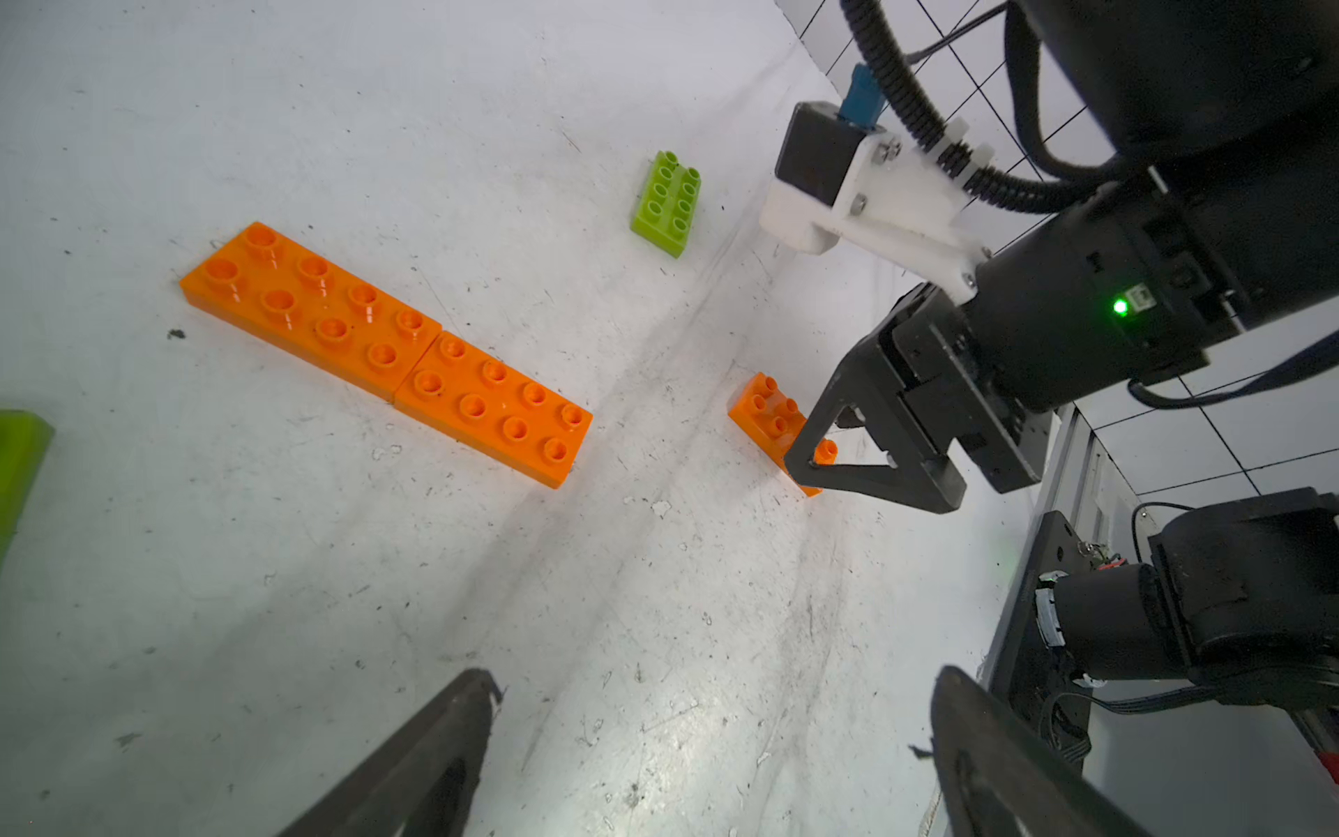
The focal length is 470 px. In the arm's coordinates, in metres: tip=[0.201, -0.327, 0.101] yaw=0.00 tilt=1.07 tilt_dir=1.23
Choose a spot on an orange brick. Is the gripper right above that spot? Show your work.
Orange brick: at (267, 286)
Where the gripper would land: (560, 691)
Error right in the image: about -0.113 m
Error up in the image: about 0.104 m
Image right, in the arm's axes = (cos(yaw), sin(yaw)) = (cos(0.00), sin(0.00)) = (1.000, 0.000)
Image up, in the arm's axes = (-sin(yaw), cos(yaw)) = (0.000, 1.000)
Move = error right * image right + error up * image up = -0.113 * (1.000, 0.000) + 0.104 * (0.000, 1.000) = (-0.113, 0.104) m
Goal = tip + move = (0.201, -0.327) + (-0.113, 0.104) = (0.088, -0.223) m
Distance to move = sqrt((-0.113)^2 + 0.104^2) = 0.154 m
Lined up (within 0.02 m)? 0.154 >= 0.02, so no
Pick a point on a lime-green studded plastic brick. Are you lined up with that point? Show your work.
Lime-green studded plastic brick: at (662, 222)
Where the gripper would land: (560, 691)
Error right in the image: about 0.023 m
Error up in the image: about 0.215 m
Image right, in the arm's axes = (cos(yaw), sin(yaw)) = (cos(0.00), sin(0.00)) = (1.000, 0.000)
Image up, in the arm's axes = (-sin(yaw), cos(yaw)) = (0.000, 1.000)
Move = error right * image right + error up * image up = 0.023 * (1.000, 0.000) + 0.215 * (0.000, 1.000) = (0.023, 0.215) m
Goal = tip + move = (0.201, -0.327) + (0.023, 0.215) = (0.224, -0.112) m
Distance to move = sqrt(0.023^2 + 0.215^2) = 0.216 m
Lined up (within 0.02 m)? 0.216 >= 0.02, so no
